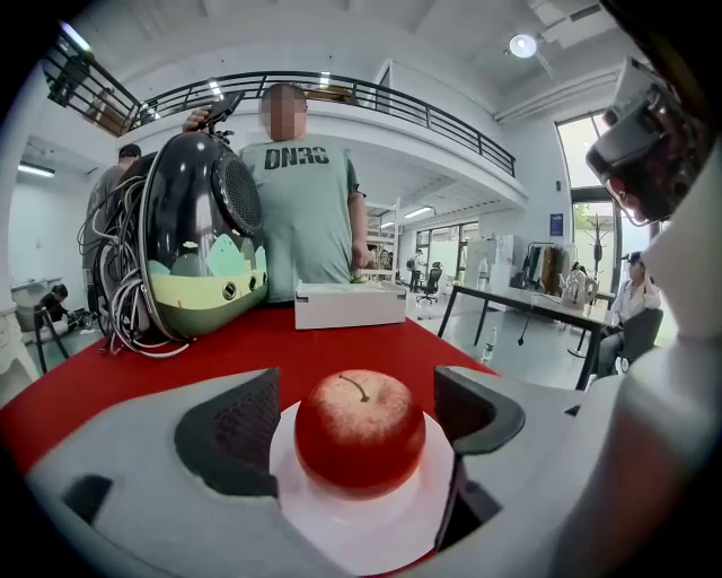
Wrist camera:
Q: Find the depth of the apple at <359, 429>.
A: ~6 centimetres
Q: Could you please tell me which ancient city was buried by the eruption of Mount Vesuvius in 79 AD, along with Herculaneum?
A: Pompeii
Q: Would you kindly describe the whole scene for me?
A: A wide-angle view shows a gripper around a red apple on a white plate, over a table covered in red. A white box and a shiny black backpack-like object with many cables sit further back, near a person in a green T-shirt. Behind them is a bright, white-walled room with a railed upper level, other tables, a clothes rack and several other people.
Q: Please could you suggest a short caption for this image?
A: Gripper reaching for a red apple
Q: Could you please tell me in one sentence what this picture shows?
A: A gripper's open jaws are positioned around a red apple on a white plate, with a person standing behind a red-topped table in a large indoor space.
